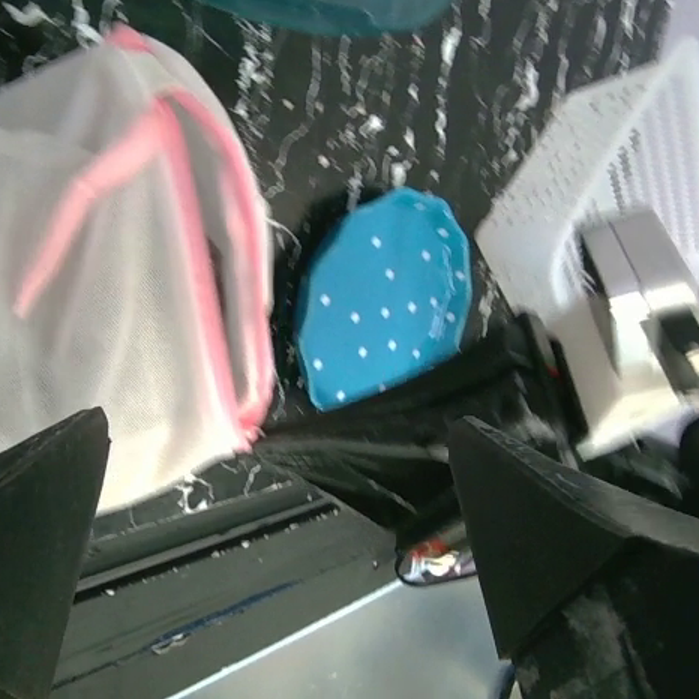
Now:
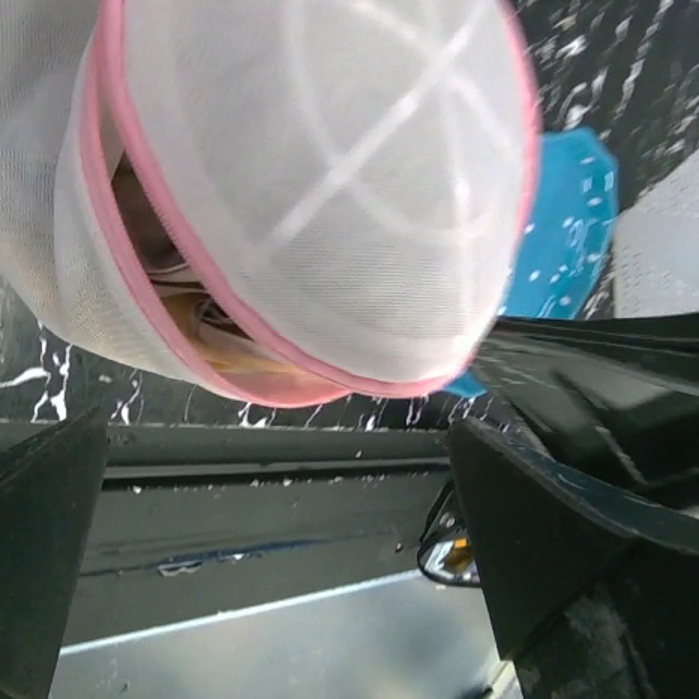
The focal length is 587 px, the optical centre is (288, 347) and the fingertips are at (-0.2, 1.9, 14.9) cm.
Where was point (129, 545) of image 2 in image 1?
[119, 638]
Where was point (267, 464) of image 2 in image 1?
[225, 532]
